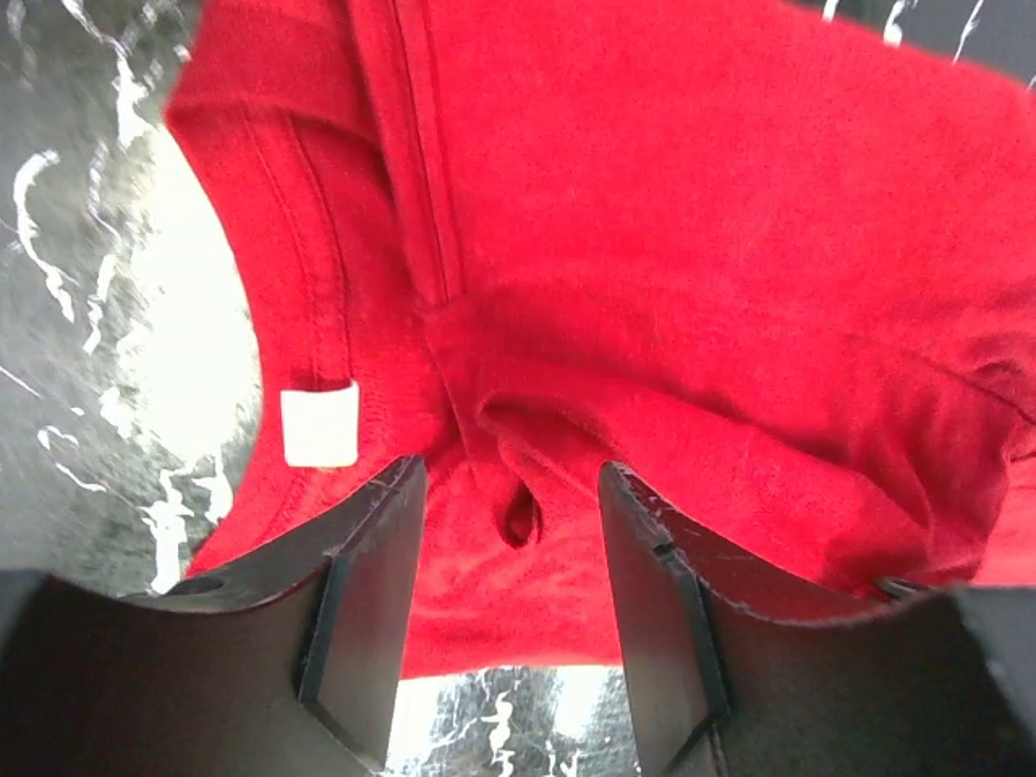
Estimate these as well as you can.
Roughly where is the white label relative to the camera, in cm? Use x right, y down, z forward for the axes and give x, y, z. (-5.6, 0.7, 17.8)
